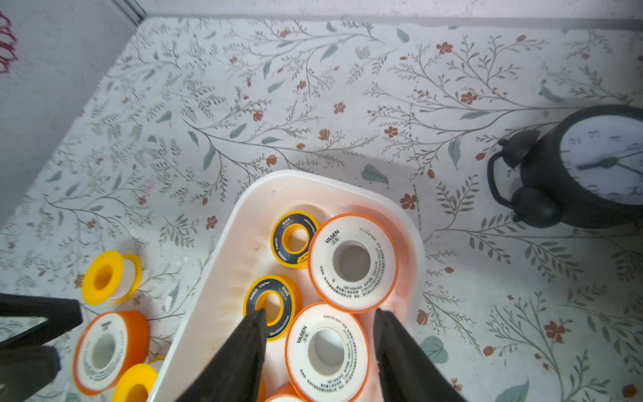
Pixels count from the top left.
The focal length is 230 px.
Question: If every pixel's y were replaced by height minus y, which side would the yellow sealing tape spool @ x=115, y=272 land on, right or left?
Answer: Left.

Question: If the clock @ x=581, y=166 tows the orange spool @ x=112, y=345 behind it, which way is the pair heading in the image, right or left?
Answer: Right.

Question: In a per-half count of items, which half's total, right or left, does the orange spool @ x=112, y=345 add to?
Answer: Left.

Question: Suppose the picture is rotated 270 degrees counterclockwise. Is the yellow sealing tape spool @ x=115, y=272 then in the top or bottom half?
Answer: Top.

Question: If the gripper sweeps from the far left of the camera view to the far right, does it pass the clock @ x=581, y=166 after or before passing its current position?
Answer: After.

